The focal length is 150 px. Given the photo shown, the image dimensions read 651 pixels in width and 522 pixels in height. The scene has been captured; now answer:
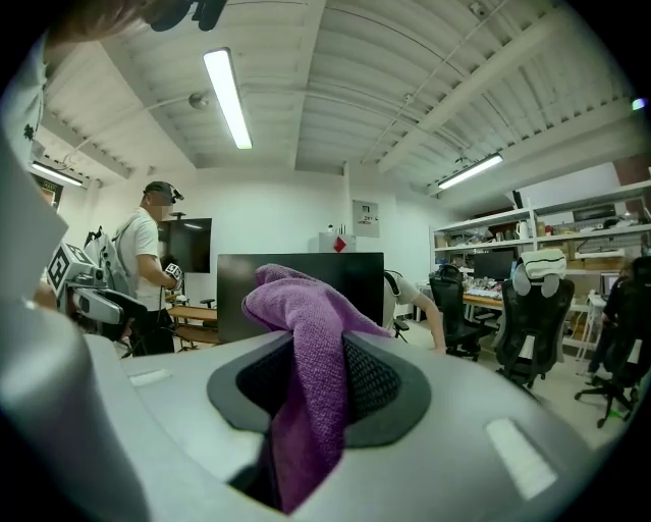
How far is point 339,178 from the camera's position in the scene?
2.300 m

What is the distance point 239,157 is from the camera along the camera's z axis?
1916 millimetres

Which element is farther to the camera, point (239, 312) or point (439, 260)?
point (439, 260)

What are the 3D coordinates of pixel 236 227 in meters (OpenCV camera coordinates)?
(-1.231, -0.457, 1.935)

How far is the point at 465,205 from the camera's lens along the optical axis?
95.65 inches

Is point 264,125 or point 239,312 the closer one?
point 239,312

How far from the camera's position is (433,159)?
1.879 meters

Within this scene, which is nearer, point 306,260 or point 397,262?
point 306,260

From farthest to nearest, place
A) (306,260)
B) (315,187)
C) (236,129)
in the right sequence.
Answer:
1. (315,187)
2. (236,129)
3. (306,260)

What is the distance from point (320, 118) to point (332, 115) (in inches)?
5.73

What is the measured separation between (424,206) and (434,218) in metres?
0.355

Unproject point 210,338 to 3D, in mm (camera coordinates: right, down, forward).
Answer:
(-902, 616, 968)

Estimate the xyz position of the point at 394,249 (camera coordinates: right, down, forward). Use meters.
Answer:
(1.087, -0.182, 2.284)

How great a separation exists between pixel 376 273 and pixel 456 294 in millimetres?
1199

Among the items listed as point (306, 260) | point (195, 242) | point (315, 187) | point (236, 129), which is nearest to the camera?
point (306, 260)

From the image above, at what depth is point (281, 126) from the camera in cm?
144.9

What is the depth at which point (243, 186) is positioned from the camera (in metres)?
1.954

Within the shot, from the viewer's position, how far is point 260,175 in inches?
79.14

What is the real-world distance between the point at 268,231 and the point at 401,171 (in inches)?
98.04

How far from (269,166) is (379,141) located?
1.621 metres

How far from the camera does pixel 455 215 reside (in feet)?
9.570

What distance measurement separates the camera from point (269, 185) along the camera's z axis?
2.041 meters

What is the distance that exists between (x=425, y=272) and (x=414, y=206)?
1.308m
